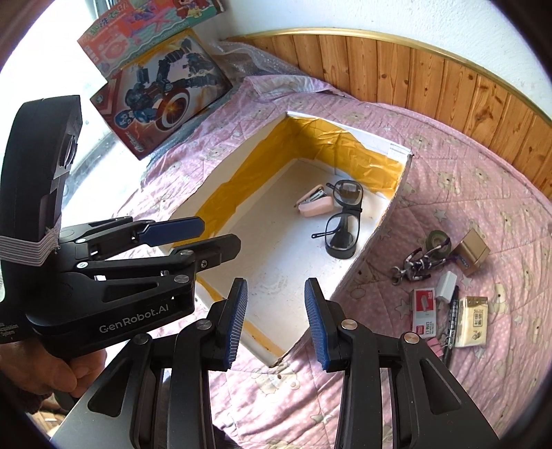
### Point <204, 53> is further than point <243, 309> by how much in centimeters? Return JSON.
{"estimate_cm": 44.1}

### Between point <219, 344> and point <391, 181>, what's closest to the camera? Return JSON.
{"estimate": "point <219, 344>"}

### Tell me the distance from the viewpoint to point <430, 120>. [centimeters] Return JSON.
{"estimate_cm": 40.3}

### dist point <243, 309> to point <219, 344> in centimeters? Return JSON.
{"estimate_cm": 3.2}

